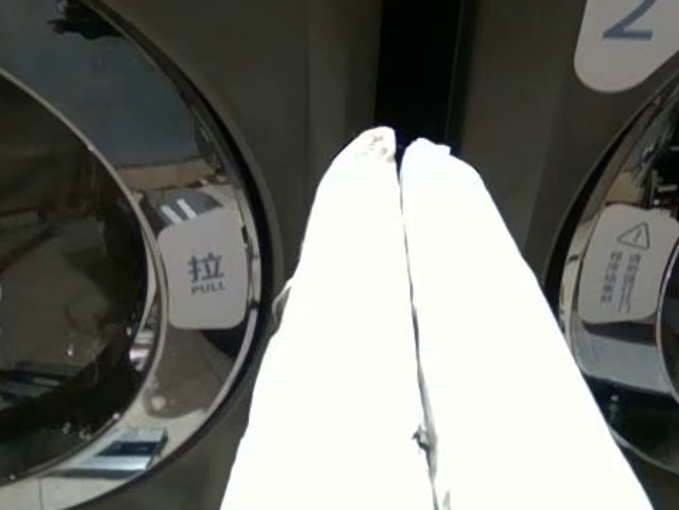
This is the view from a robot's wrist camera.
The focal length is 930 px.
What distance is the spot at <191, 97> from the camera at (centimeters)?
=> 50.4 centimeters.
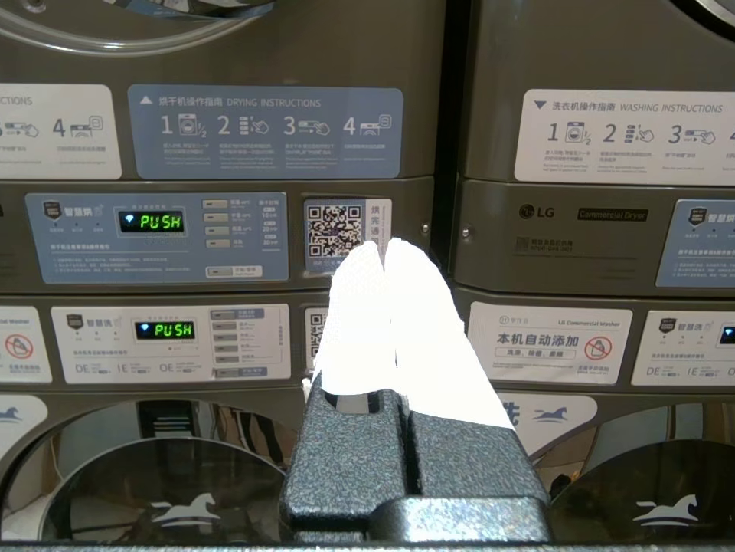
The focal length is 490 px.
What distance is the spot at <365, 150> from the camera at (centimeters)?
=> 55.1 centimeters.
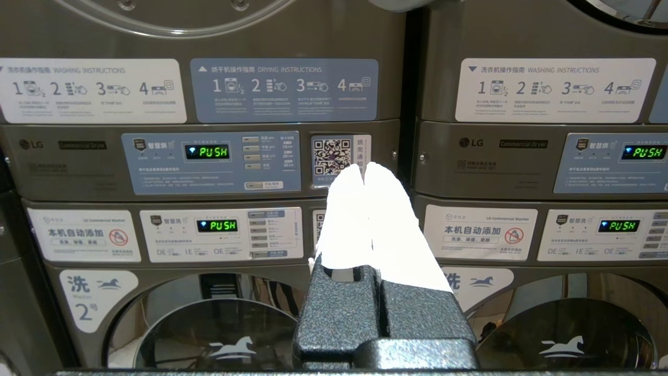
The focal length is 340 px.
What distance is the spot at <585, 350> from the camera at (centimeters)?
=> 75.1 centimeters.
